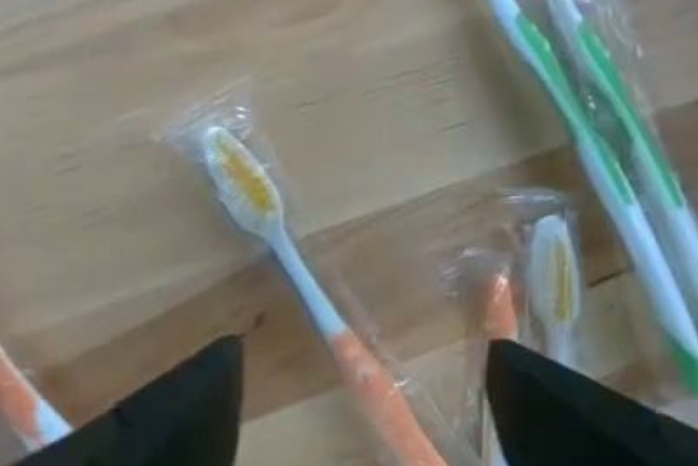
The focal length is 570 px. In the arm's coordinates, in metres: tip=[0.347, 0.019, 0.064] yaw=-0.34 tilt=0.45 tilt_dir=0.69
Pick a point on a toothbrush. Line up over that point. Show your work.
Toothbrush: pixel (607, 177)
Spot straight below the gripper: (300, 344)
Offset right in the image ≈ 0.091 m
Offset up in the image ≈ 0.049 m
Image right, in the arm's axes = (cos(yaw), sin(yaw)) = (cos(-0.34), sin(-0.34)) = (0.943, -0.333)
Image up, in the arm's axes = (-sin(yaw), cos(yaw)) = (0.333, 0.943)
Move = offset right × image right + offset up × image up = 0.091 × (0.943, -0.333) + 0.049 × (0.333, 0.943) = (0.102, 0.016) m
Goal = tip + move = (0.347, 0.019) + (0.102, 0.016) = (0.449, 0.035) m
Distance to move = √(0.102² + 0.016²) = 0.103 m
Lined up to begin with (within 0.02 m)? 0.103 ≥ 0.02, so no
